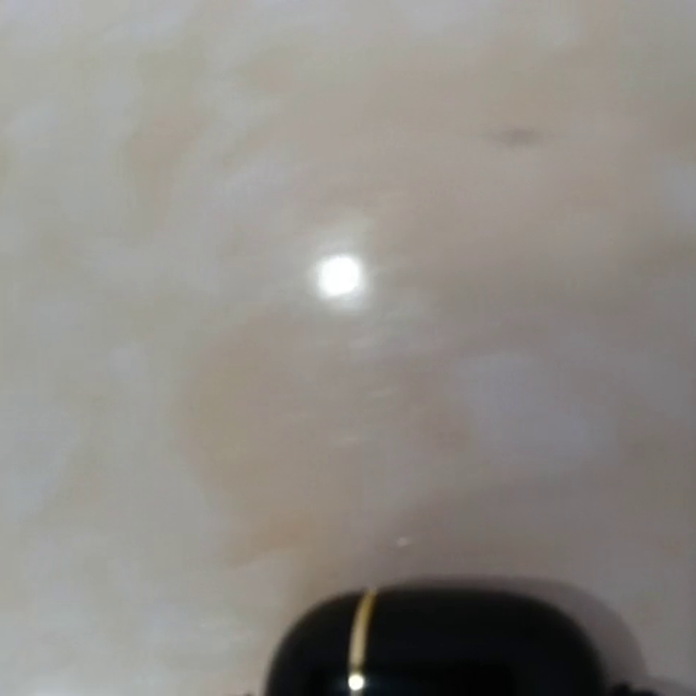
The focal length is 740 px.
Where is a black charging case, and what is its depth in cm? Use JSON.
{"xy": [400, 641], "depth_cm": 8.3}
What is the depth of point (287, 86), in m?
0.107
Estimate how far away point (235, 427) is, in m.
0.108
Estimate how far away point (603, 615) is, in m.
0.097
